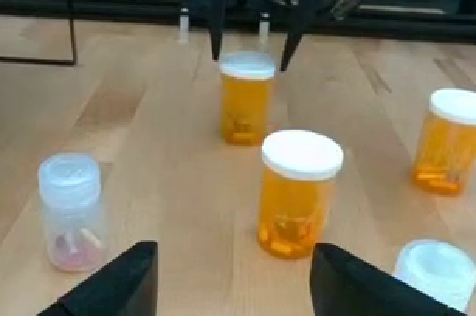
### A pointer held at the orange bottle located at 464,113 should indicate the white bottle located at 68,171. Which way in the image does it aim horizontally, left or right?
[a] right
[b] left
b

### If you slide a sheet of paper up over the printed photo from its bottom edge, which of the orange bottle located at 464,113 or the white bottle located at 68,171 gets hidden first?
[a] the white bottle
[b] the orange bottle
a

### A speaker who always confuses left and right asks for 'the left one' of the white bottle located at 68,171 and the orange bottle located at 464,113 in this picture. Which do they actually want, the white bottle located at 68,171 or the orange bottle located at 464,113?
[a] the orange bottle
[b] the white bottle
a

